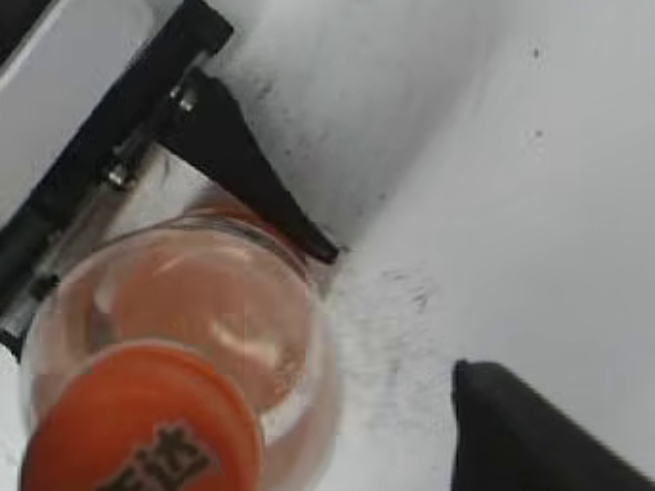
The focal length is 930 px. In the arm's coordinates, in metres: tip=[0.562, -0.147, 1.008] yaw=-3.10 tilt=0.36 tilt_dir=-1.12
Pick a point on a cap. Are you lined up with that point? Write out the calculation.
Cap: at (138, 478)
Spot straight below the gripper: (209, 444)
Error right in the image: about -0.007 m
Error up in the image: about -0.001 m
Image right, in the arm's axes = (cos(yaw), sin(yaw)) = (cos(-3.10), sin(-3.10)) = (-0.999, -0.042)
Image up, in the arm's axes = (-sin(yaw), cos(yaw)) = (0.042, -0.999)
Move = error right * image right + error up * image up = -0.007 * (-0.999, -0.042) + (-0.001) * (0.042, -0.999) = (0.007, 0.001) m
New position = tip + move = (0.562, -0.147) + (0.007, 0.001) = (0.569, -0.146) m
Distance to move = sqrt(0.007^2 + 0.001^2) = 0.007 m
Lined up (within 0.02 m)? 0.007 < 0.02, so yes
